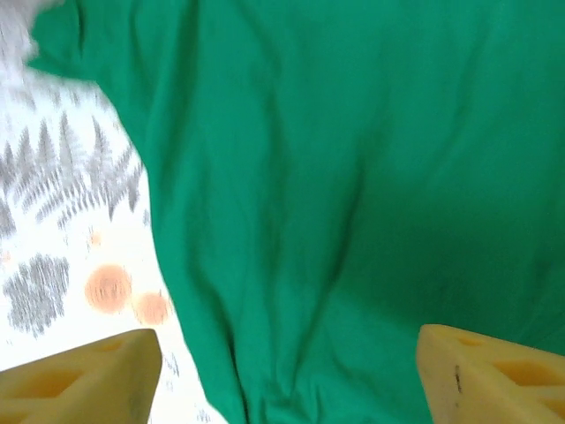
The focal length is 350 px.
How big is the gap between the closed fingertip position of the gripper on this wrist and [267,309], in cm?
15.0

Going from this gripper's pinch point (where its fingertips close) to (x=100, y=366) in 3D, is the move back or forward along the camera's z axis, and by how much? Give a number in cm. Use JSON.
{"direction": "back", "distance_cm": 2.3}

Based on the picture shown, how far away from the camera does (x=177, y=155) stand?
0.900 feet

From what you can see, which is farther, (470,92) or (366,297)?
(470,92)

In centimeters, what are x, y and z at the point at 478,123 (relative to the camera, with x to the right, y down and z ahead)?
(14.3, -6.5, 25.2)

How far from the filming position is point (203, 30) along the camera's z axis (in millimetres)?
297

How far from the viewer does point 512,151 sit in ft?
0.804

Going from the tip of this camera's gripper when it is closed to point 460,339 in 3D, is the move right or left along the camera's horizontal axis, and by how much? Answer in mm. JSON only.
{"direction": "right", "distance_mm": 41}

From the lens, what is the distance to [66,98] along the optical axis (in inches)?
12.27

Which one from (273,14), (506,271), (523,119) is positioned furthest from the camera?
(273,14)

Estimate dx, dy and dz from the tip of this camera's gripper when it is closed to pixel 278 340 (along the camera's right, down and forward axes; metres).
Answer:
(-0.006, 0.051, 0.139)

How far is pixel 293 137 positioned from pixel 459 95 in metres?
0.129

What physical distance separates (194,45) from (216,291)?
207 millimetres

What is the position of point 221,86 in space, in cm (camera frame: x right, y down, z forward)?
(-5.2, -10.2, 28.0)

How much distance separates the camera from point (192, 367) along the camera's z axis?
0.242 metres

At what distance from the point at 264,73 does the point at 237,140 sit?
0.061m

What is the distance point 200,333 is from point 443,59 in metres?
0.274

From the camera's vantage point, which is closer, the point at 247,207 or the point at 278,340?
the point at 278,340

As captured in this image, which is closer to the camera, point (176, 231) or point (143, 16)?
point (176, 231)

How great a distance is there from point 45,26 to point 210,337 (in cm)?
31.9

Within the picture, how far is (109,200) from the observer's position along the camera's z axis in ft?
0.922

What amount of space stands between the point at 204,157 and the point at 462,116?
19.7 cm

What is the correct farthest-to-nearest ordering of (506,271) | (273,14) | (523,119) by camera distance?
1. (273,14)
2. (523,119)
3. (506,271)

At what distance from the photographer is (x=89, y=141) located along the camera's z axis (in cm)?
29.7

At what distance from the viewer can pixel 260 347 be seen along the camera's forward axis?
235 millimetres

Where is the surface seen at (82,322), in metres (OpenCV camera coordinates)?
(-0.154, 0.084, 0.259)

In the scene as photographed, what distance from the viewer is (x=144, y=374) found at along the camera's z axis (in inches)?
3.32
